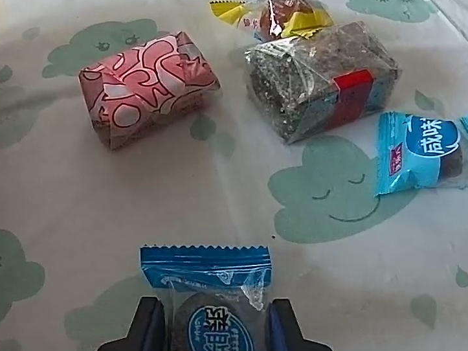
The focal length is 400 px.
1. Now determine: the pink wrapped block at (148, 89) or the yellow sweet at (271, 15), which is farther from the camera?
the yellow sweet
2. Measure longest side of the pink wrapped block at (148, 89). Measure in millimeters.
50 millimeters
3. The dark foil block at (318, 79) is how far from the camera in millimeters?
142 millimeters
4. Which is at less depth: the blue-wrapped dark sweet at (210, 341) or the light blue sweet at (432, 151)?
the blue-wrapped dark sweet
